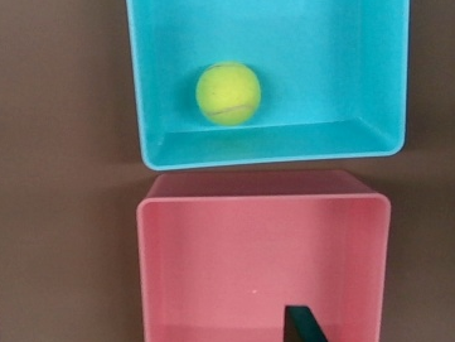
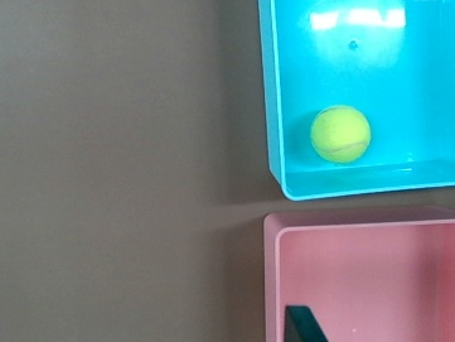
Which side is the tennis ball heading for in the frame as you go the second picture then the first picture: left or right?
Left
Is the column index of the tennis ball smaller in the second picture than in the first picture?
No
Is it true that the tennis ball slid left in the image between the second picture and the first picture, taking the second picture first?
Yes
